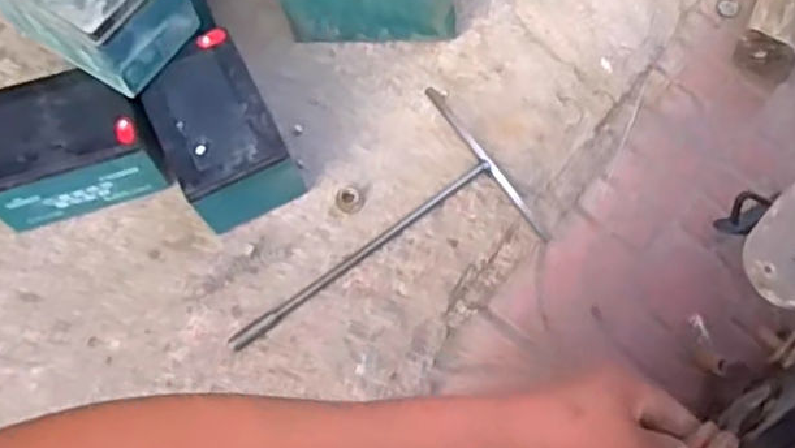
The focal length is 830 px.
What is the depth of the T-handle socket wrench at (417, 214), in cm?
78.9
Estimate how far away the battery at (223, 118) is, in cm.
78.7
